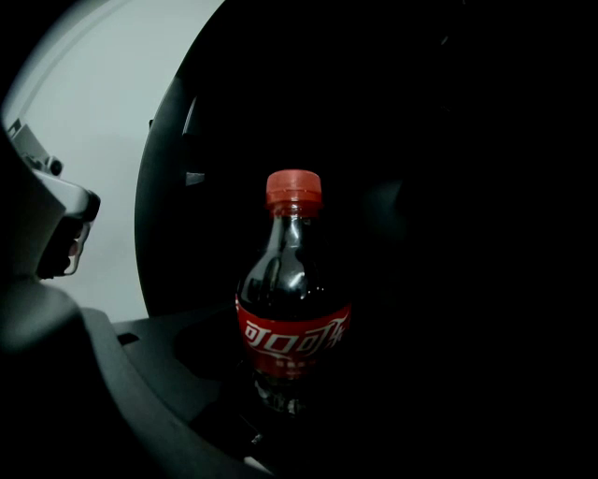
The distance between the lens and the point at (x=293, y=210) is 91 millimetres.
